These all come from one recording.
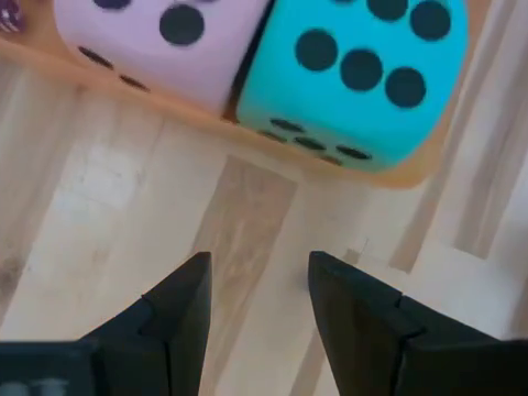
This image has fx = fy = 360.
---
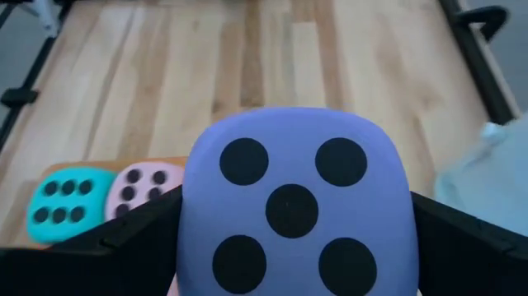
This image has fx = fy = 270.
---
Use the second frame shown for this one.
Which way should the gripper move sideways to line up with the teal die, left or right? left
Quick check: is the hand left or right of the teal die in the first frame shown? left
